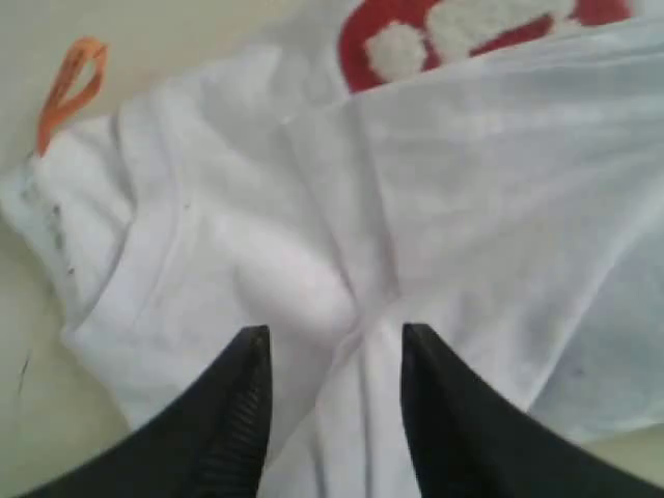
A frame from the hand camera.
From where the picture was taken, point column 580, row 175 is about 174mm away.
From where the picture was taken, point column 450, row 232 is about 197mm away.
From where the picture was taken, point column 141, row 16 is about 235mm away.
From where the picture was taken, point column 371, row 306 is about 207mm away.
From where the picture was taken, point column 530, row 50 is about 160mm away.
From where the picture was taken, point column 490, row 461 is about 66mm away.
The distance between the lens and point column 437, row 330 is 191mm.
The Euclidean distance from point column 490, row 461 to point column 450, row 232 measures 137mm.
